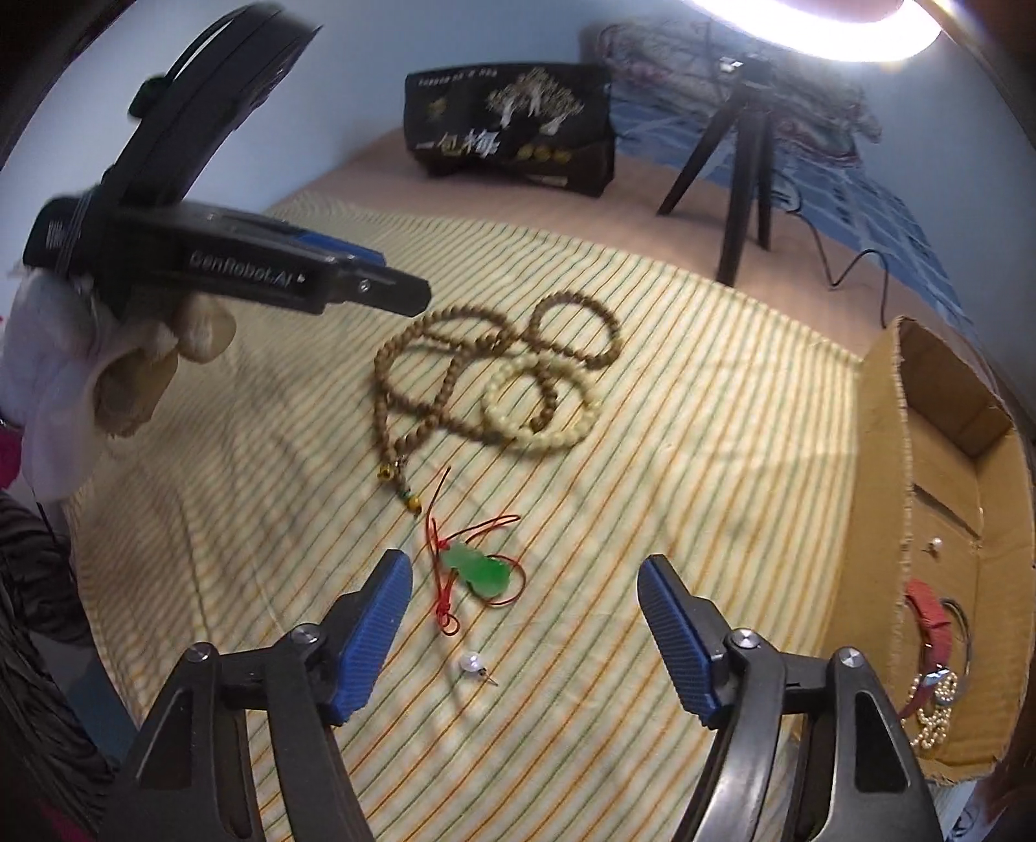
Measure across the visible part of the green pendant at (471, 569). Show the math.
Real span ≈ 3.1 cm
Endpoints: (441, 554), (507, 587)
Span in the image = sqrt((507 - 441)^2 + (587 - 554)^2) = 74 px
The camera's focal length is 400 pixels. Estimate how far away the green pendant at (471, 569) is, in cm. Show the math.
Depth = focal length * real span / span in the image = 400 * 3.1 / 74 = 16.8 cm
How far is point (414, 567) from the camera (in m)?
0.167
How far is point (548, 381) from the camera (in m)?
0.210
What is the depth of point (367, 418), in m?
0.207
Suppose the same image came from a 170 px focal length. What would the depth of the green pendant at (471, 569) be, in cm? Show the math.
Depth = focal length * real span / span in the image = 170 * 3.1 / 74 = 7.1 cm
